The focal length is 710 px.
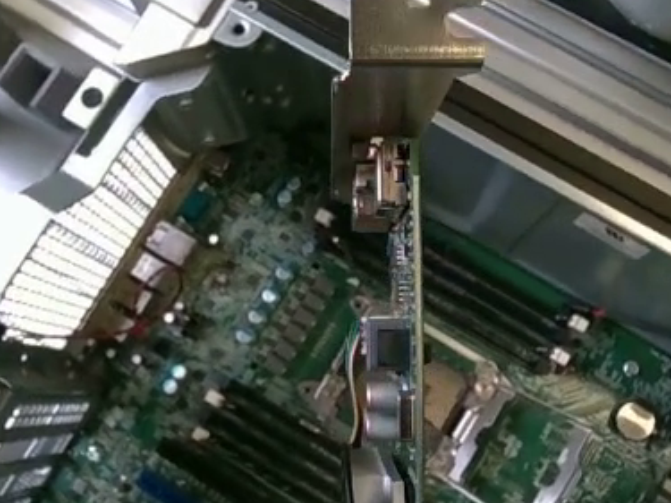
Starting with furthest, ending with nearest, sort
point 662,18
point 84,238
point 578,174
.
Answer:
point 662,18 → point 84,238 → point 578,174

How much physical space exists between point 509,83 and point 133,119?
251 mm

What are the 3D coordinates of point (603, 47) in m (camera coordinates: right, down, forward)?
(0.165, -0.125, 0.442)

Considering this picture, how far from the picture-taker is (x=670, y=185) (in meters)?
0.421

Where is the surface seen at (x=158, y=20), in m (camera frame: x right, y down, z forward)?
(-0.068, -0.088, 0.273)

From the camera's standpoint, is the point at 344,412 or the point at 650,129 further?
the point at 650,129

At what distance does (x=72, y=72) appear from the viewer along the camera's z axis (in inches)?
17.74

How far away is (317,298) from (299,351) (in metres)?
0.032

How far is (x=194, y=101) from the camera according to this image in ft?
0.993

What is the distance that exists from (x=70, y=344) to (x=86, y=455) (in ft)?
0.228

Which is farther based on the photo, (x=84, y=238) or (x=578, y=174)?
(x=84, y=238)

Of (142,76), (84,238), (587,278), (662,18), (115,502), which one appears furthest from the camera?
(662,18)

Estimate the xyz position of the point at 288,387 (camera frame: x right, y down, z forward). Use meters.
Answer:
(-0.026, 0.076, 0.388)

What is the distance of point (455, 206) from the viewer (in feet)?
1.176

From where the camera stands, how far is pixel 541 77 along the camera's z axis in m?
0.439

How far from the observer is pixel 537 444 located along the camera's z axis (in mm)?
376

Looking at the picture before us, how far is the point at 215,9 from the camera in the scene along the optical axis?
0.891 feet

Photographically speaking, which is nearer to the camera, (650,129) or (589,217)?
(589,217)

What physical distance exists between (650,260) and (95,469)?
0.303 meters

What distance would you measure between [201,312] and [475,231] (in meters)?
0.159

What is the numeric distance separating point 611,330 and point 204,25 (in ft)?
0.873

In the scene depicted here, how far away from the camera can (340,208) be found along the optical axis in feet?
1.298

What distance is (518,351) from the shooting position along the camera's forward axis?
0.383 meters
